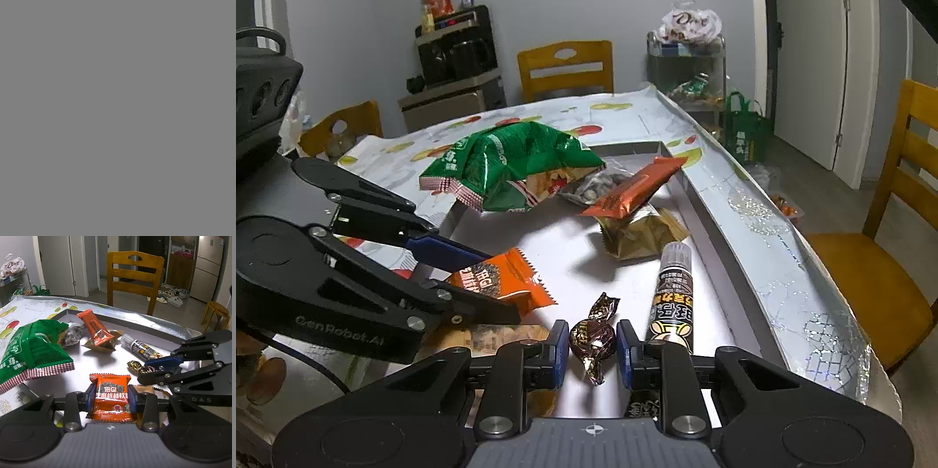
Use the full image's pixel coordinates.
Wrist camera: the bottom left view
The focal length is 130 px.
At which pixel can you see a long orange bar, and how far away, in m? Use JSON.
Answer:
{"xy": [95, 329], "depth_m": 0.217}

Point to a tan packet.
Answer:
(145, 389)

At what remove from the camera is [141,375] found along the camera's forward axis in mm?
177

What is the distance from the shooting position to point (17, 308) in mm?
411

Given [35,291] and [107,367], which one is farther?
[35,291]

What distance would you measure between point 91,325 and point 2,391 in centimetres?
17.7

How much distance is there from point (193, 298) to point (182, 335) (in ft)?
10.448

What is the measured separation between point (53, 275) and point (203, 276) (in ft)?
10.467

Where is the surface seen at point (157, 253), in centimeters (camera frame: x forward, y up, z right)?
(280.7, 273.2, 119.3)

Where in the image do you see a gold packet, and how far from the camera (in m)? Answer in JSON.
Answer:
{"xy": [106, 345], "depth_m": 0.216}

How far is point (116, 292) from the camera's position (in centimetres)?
241.2

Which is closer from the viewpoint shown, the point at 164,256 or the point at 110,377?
the point at 110,377

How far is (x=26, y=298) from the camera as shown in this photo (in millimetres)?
444

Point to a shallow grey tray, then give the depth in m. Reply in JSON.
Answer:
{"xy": [135, 325], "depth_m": 0.243}

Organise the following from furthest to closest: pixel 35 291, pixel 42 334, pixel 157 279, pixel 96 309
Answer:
pixel 35 291 > pixel 157 279 > pixel 96 309 > pixel 42 334

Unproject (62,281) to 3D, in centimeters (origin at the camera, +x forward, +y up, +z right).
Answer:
(218.6, 139.3, -102.2)

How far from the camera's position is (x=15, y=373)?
0.407 ft

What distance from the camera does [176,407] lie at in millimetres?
76

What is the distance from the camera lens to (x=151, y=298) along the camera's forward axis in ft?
2.994

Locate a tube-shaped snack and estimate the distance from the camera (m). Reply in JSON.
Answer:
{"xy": [142, 350], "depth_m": 0.219}

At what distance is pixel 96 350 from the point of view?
0.233 metres

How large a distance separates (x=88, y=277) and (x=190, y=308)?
1.991m

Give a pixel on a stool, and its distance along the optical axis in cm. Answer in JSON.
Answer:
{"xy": [217, 311], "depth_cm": 126.6}
